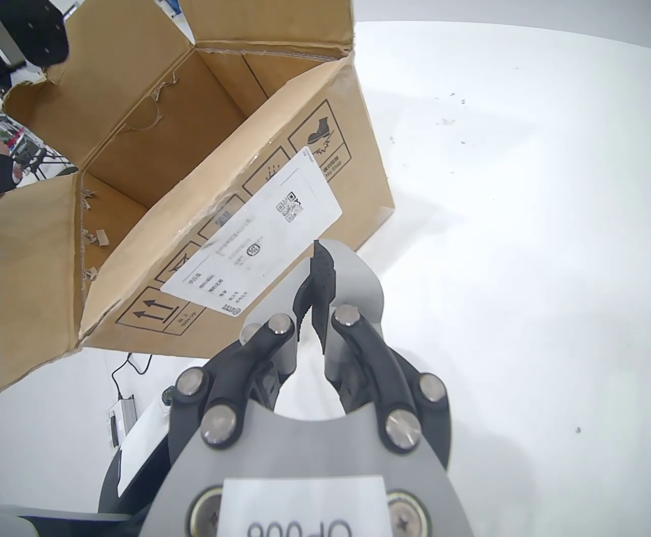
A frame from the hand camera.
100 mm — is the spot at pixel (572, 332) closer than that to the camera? No.
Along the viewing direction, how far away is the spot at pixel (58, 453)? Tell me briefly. 1209 mm or so.
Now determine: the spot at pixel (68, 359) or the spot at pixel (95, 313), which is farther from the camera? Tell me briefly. It would be the spot at pixel (68, 359).
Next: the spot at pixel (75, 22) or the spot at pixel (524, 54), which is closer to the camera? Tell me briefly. I'd say the spot at pixel (75, 22).
